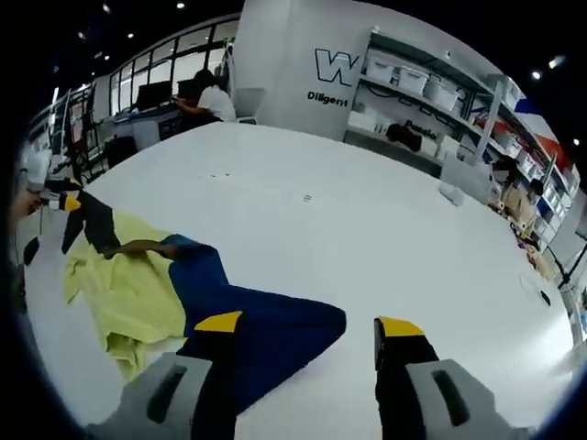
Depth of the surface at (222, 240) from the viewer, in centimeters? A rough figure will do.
about 27 centimeters
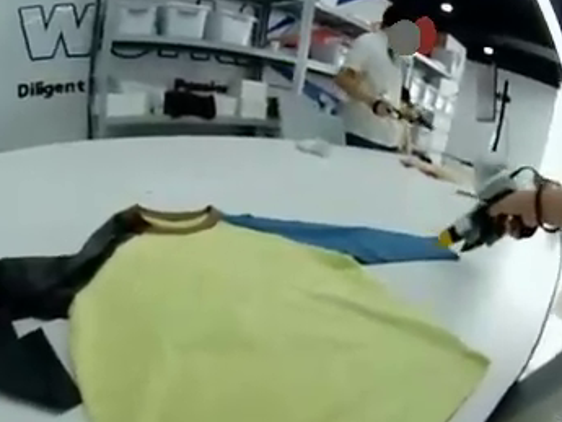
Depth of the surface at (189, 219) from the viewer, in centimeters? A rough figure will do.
about 49 centimeters
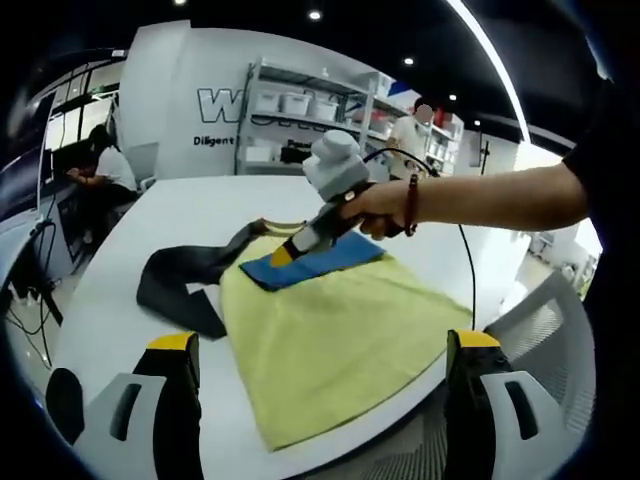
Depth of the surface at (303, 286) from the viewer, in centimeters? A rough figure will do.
about 32 centimeters
